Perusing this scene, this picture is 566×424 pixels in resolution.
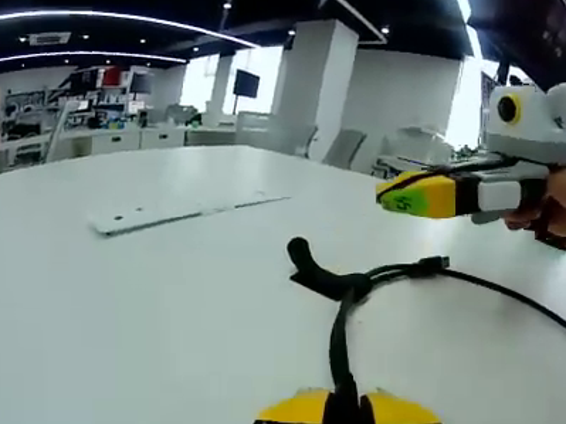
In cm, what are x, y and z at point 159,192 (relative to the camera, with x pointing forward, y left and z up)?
(41.0, 18.1, 3.2)

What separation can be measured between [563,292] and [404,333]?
0.272 metres

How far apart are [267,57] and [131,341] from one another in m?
6.259

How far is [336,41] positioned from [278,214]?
13.781 ft

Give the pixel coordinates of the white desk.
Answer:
[77,325]

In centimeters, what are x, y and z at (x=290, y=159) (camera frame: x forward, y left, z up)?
(91.3, -1.9, 16.1)

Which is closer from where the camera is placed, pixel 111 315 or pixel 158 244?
pixel 111 315

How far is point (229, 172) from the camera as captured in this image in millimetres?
599

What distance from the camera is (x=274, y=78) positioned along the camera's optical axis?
5.413 metres

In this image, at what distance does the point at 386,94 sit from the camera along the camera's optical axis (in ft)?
14.205

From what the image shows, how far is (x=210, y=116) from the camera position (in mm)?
2995

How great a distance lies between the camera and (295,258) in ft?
0.763

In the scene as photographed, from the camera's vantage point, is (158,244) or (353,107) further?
(353,107)

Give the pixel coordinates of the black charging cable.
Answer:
(491,287)

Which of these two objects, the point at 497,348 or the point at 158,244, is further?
the point at 158,244

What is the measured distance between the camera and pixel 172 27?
4794mm

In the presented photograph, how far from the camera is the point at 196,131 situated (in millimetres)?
2394

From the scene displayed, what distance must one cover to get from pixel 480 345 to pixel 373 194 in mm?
449

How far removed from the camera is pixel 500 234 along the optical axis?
0.444 m
